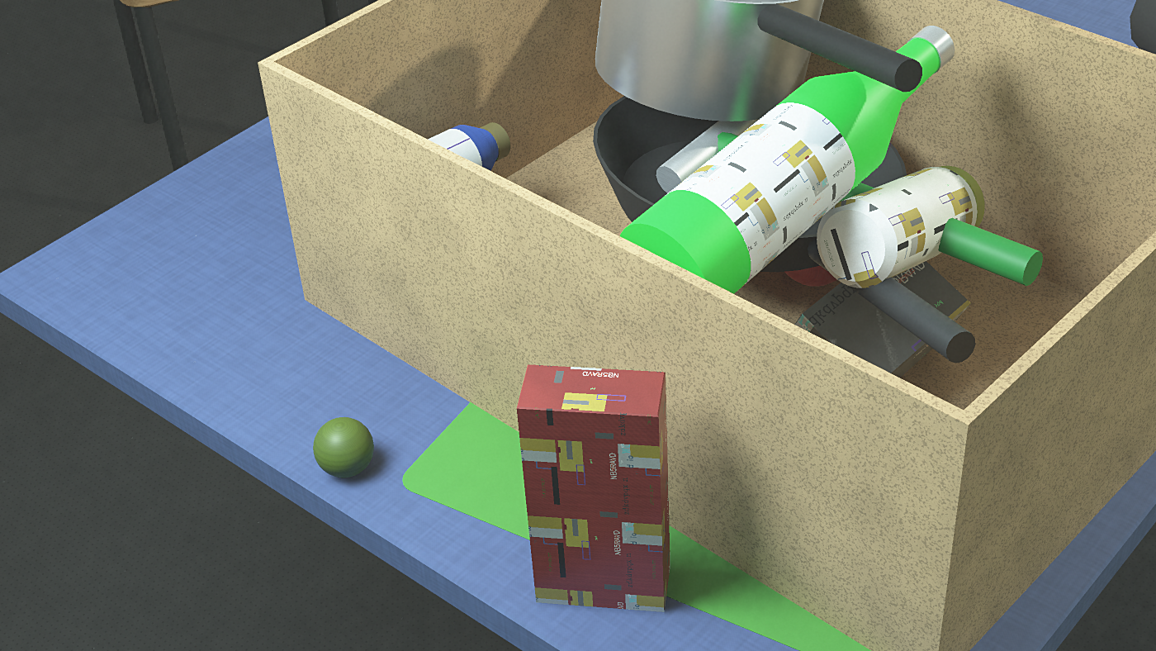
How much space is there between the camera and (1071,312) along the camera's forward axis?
94.6 centimetres

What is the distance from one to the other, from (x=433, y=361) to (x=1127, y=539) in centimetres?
50.8

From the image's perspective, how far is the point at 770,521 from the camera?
41.32 inches

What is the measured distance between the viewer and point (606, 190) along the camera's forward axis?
144.2 cm

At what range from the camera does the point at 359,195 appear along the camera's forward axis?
3.950 ft

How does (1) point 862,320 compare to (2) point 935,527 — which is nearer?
(2) point 935,527

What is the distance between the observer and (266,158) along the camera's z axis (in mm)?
1514

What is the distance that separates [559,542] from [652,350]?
0.439 ft

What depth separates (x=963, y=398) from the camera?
1.215 m

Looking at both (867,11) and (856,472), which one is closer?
(856,472)

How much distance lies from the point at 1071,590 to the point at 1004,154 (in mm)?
367

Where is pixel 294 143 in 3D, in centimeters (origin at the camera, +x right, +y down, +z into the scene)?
(-20.9, -13.4, 123.2)

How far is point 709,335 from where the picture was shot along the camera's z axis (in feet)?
3.270

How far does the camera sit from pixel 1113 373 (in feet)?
3.363

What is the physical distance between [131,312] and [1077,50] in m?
0.757

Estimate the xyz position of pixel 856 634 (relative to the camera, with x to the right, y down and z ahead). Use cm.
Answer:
(17.5, 19.4, 104.6)

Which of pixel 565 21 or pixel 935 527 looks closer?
pixel 935 527

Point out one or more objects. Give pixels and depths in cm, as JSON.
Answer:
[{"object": "box", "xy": [596, 485], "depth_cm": 101.0}, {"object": "bottle", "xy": [781, 173], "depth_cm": 105.7}]
